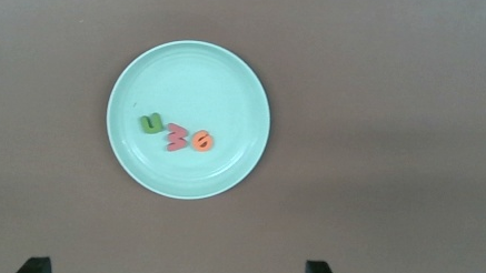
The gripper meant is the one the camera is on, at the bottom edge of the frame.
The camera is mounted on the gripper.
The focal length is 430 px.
Along the direction of approach, how far does the blue plate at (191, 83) lie ahead of the tips in m?
0.382 metres
Follow the gripper's pointing line: does it get within 0.037 metres of the blue plate? (yes/no)
no
